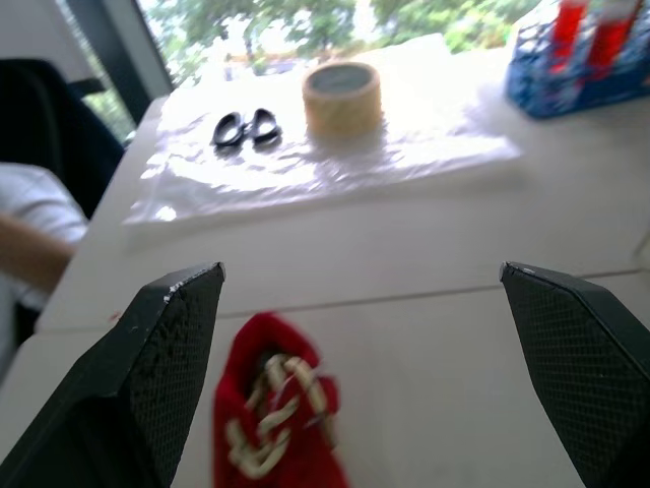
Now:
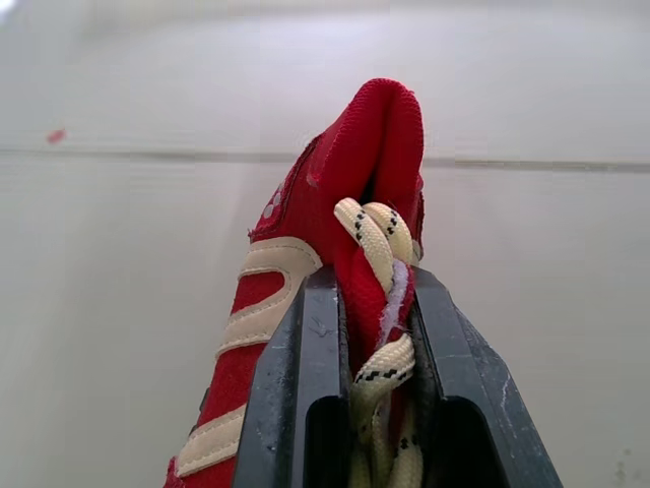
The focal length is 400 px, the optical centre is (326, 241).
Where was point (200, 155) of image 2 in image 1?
hidden
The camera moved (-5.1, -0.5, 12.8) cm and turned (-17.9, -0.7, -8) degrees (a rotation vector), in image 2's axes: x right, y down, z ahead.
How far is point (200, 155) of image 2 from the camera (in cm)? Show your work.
In image 1: hidden, so can't triangulate
Estimated depth ≈ 19.6 cm
